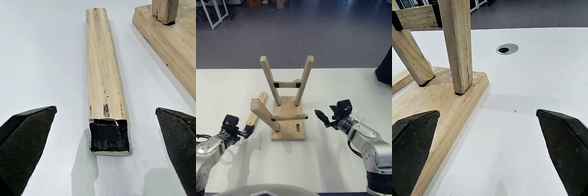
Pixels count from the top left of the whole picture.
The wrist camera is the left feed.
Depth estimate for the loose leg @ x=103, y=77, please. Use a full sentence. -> Measured from the camera, the loose leg @ x=103, y=77 is 13.4 centimetres away.
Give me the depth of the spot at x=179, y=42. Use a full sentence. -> Measured from the camera, the spot at x=179, y=42 is 15.1 centimetres away.
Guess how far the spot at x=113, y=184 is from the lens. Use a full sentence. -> The distance from the camera to the spot at x=113, y=184 is 10.1 centimetres.
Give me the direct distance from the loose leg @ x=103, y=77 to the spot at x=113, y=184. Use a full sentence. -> The loose leg @ x=103, y=77 and the spot at x=113, y=184 sit about 10.2 centimetres from each other.
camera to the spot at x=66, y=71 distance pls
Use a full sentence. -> Measured from the camera, the spot at x=66, y=71 is 18.4 centimetres away.
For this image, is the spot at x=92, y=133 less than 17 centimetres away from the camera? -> yes
